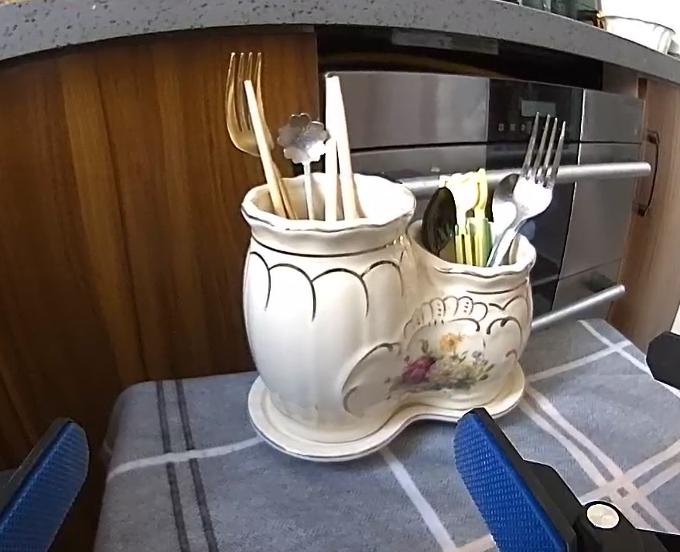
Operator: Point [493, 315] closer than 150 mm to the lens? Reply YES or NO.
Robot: NO
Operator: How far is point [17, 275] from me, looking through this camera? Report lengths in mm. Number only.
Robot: 333
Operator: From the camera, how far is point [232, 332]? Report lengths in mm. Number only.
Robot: 454
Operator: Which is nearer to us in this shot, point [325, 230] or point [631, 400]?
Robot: point [325, 230]
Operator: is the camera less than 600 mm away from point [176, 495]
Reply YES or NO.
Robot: YES
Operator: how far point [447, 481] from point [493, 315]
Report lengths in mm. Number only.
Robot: 101
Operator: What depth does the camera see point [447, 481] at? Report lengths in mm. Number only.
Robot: 259
